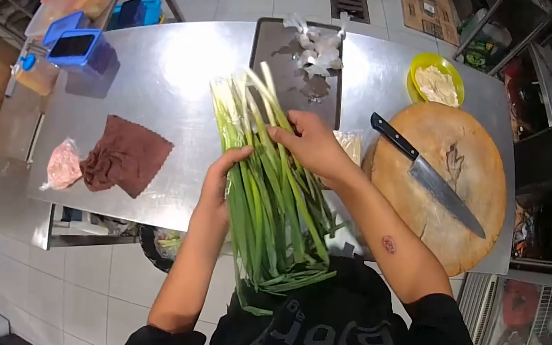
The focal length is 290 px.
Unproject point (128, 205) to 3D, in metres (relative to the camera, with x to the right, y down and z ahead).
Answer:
(-0.358, 0.076, 0.633)

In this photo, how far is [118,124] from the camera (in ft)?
2.190

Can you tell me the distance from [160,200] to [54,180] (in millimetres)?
324

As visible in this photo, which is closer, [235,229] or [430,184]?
[235,229]

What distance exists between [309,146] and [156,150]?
0.438 m

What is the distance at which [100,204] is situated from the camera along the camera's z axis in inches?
25.02

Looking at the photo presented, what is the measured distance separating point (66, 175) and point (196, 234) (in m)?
0.469

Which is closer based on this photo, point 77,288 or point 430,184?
point 430,184

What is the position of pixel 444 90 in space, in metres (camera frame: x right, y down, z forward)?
(0.445, -0.222, 0.634)

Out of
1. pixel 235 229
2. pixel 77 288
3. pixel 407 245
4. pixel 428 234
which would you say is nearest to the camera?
pixel 407 245

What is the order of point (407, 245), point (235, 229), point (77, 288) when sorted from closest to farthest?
point (407, 245) < point (235, 229) < point (77, 288)

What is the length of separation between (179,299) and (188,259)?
6.5 centimetres

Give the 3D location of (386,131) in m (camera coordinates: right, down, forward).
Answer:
(0.226, -0.086, 0.552)

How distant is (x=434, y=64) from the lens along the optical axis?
2.203ft

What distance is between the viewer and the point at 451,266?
0.507m

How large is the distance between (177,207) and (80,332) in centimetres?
133.0

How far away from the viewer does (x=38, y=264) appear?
116.2 cm

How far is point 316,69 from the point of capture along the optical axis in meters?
0.635

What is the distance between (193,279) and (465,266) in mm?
557

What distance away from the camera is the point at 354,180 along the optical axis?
35.1 centimetres

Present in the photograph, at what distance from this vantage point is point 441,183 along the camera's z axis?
1.780 ft

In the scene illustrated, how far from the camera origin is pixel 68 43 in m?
0.600
